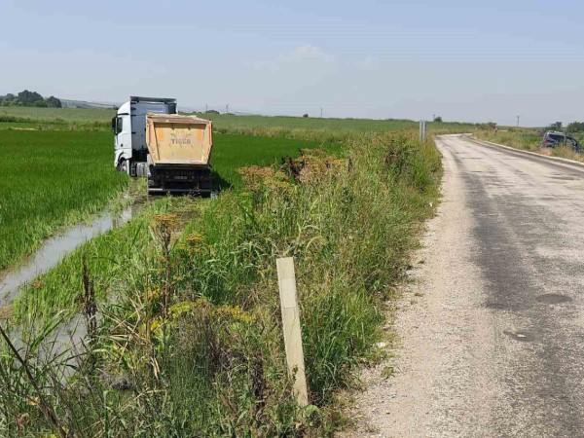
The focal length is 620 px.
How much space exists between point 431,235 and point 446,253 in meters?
1.68

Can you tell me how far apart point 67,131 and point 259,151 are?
1205 inches

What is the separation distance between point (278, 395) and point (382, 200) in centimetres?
637

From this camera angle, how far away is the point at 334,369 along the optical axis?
5.00 m

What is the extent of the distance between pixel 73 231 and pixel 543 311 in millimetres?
9318

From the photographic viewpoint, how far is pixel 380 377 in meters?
5.26

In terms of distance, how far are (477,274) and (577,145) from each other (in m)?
35.5

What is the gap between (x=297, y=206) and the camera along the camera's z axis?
27.2ft

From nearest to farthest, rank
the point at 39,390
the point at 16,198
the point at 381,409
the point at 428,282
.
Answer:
1. the point at 39,390
2. the point at 381,409
3. the point at 428,282
4. the point at 16,198

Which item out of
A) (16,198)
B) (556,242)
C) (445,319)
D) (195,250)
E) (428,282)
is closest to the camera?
(195,250)

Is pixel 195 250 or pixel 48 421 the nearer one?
pixel 48 421

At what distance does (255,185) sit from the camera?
8.51 meters

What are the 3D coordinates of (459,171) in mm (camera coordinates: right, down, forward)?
(6777, -1907, 25299)

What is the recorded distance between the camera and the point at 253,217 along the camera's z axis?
759cm

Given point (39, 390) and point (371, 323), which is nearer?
point (39, 390)

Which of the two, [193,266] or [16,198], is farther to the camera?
[16,198]

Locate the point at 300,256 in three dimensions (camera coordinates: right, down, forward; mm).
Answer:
(89, 408, 6778)

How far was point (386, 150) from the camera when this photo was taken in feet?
52.8

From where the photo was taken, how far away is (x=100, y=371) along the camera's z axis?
16.4 ft

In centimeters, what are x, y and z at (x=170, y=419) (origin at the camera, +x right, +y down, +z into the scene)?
(-73, 121, 373)

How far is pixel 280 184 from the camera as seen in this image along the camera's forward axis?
7.85m

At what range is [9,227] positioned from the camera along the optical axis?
11.5 meters

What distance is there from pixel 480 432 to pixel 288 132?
64.9 m
